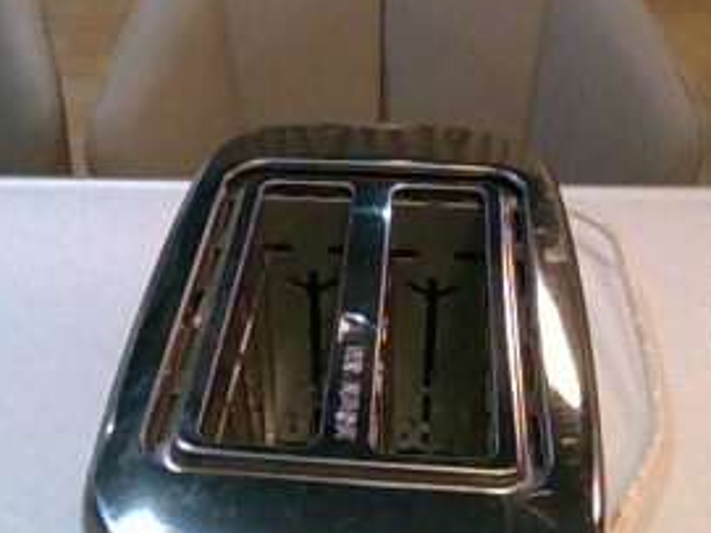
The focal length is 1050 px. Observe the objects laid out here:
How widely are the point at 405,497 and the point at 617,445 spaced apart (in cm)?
30.2

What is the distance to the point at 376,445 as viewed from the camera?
314mm

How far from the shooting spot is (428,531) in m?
0.287

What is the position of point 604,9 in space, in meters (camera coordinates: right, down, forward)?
(0.205, -0.213, 0.860)

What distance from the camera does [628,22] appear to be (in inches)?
33.63

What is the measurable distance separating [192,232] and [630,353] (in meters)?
0.326

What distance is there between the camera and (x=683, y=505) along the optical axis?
54.3 cm

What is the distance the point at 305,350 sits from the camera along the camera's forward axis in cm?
44.4

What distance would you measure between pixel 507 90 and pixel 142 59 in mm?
316

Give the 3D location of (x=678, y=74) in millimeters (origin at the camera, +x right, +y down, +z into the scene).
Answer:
(260, -155, 846)

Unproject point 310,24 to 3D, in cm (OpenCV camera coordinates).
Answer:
(-3.9, -21.1, 90.0)

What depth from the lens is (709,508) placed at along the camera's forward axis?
1.777 ft

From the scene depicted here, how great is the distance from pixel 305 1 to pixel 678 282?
0.403 m

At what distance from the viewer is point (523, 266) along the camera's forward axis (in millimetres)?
390

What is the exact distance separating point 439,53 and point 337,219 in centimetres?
52.3

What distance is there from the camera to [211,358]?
345 millimetres

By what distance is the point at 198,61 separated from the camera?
851 mm

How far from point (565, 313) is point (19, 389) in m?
0.362
